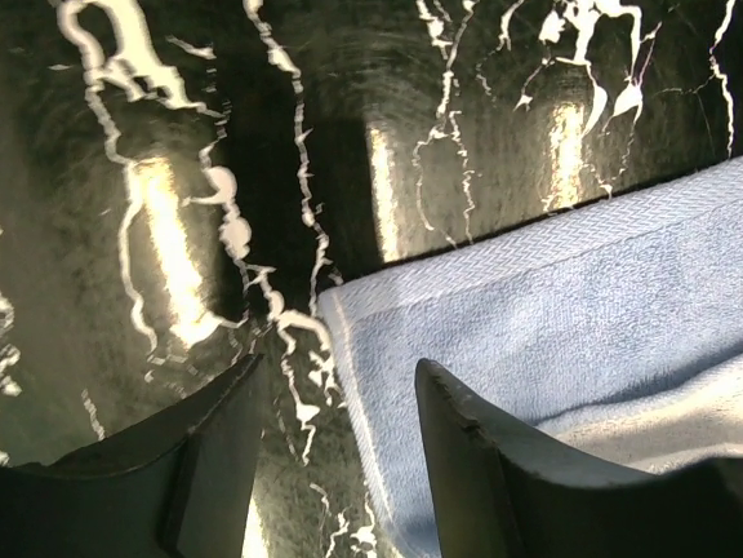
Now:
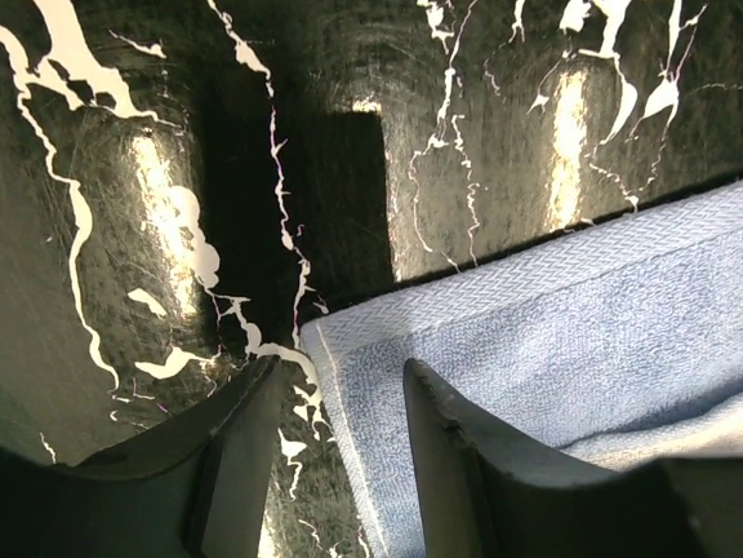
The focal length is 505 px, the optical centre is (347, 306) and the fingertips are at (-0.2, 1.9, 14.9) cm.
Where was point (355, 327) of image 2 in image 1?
[365, 296]
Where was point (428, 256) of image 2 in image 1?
[430, 234]
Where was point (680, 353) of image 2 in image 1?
[655, 328]
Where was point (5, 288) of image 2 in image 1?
[66, 254]
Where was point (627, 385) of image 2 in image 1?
[608, 357]
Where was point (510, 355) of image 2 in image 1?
[502, 325]
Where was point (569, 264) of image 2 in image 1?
[553, 242]
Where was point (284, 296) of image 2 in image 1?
[303, 268]
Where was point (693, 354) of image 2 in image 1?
[666, 329]
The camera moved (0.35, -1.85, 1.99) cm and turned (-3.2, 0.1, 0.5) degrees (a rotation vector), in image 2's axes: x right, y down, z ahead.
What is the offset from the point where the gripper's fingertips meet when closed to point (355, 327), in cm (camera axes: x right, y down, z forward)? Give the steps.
Match in image 1: (365, 296)
Lens distortion: small
Without the rotation = (365, 296) rotated by (3.2, -0.1, -0.5) degrees = (364, 268)
Disparity in y = 268 - 327 = -59 px
Pixels from centre = 268 - 306 = -38 px
Depth = (focal length × move down - pixels from centre × move ahead) / disparity = (505 × (-1.85) - (-38) × 1.99) / (-59) = (-934.25 - (-75.62)) / (-59) = -858.63 / (-59) = 14.6 cm
Right of the camera = (x - centre x) × depth / focal length = (355 - 347) × 14.6 / 505 = 0.2 cm
Down from the camera = (y - centre y) × depth / focal length = (327 - 306) × 14.6 / 505 = 0.6 cm
Offset = (right, down, depth) - fingertips = (0.2, 0.6, 14.6) - (-0.2, 1.9, 14.9) = (0.4, -1.3, -0.3) cm
Between the fingers? maybe
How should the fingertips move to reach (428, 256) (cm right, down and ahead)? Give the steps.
Match in image 1: (430, 234)
Lens distortion: small
Without the rotation = (430, 234) rotated by (3.2, -0.1, -0.5) degrees = (429, 204)
Disparity in y = 204 - 256 = -52 px
Pixels from centre = 204 - 306 = -102 px
Depth = (focal length × move down - pixels from centre × move ahead) / disparity = (505 × (-1.85) - (-102) × 1.99) / (-52) = (-934.25 - (-202.98)) / (-52) = -731.27 / (-52) = 14.1 cm
Right of the camera = (x - centre x) × depth / focal length = (428 - 347) × 14.1 / 505 = 2.3 cm
Down from the camera = (y - centre y) × depth / focal length = (256 - 306) × 14.1 / 505 = -1.4 cm
Offset = (right, down, depth) - fingertips = (2.3, -1.4, 14.1) - (-0.2, 1.9, 14.9) = (2.5, -3.3, -0.8) cm
Between the fingers? no
